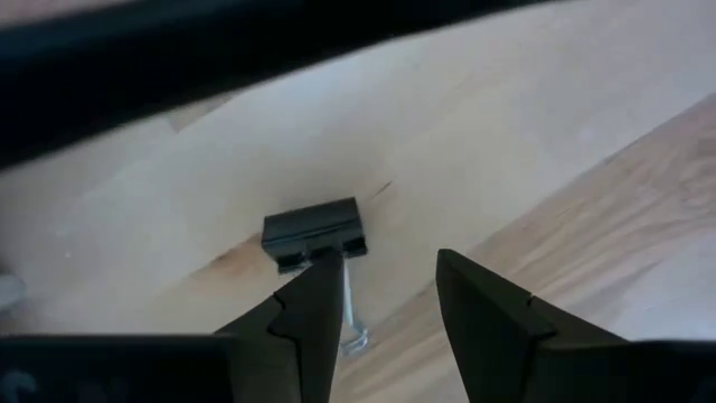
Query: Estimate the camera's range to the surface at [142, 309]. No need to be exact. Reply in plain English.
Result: From the lens, the surface at [142, 309] is about 131 millimetres away.
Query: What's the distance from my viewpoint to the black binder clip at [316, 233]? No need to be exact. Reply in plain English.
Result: The depth of the black binder clip at [316, 233] is 120 millimetres.
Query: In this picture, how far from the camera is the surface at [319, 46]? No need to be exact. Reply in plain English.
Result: The estimated depth of the surface at [319, 46] from the camera is 122 millimetres.
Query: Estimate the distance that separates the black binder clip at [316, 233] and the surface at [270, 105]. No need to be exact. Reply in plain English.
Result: In the real scene, the black binder clip at [316, 233] and the surface at [270, 105] are separated by 47 millimetres, point to point.
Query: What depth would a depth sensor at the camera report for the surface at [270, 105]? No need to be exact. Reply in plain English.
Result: In camera coordinates, the surface at [270, 105] has a depth of 124 millimetres.
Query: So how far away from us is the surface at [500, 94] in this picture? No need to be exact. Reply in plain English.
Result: From the viewpoint of this photo, the surface at [500, 94] is 127 millimetres away.
